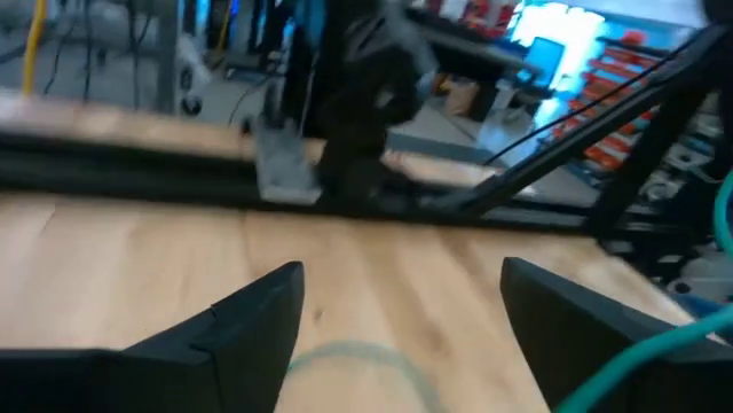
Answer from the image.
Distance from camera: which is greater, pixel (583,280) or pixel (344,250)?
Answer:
pixel (583,280)
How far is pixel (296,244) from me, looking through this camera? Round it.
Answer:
30 centimetres
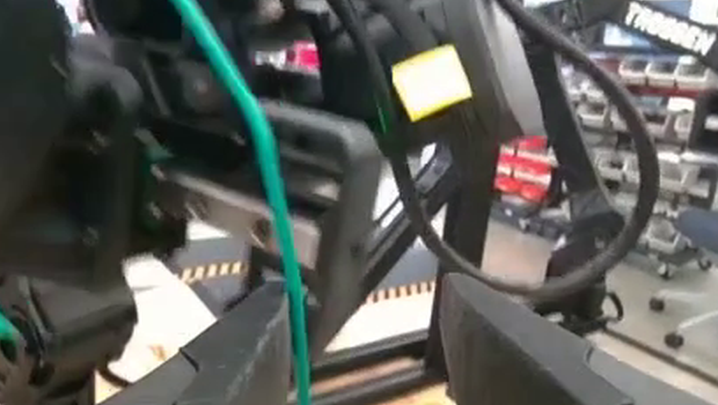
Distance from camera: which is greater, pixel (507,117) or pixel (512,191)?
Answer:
pixel (512,191)
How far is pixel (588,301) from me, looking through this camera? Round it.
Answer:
72 centimetres
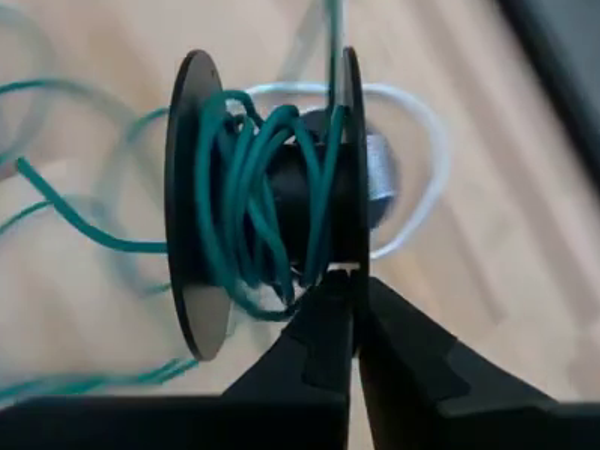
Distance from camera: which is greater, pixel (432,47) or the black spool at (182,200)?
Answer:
pixel (432,47)
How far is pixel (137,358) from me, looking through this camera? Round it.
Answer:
22 centimetres
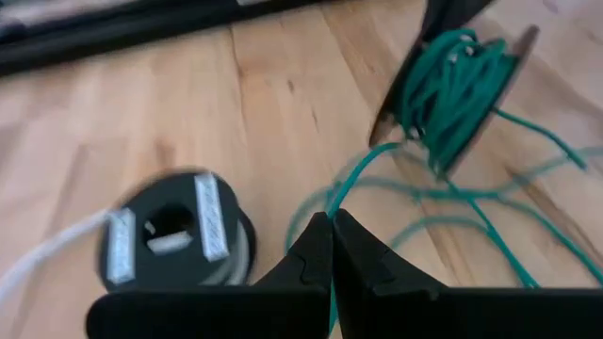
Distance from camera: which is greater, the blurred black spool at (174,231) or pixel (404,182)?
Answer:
pixel (404,182)
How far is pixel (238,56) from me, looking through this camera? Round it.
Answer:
28 centimetres
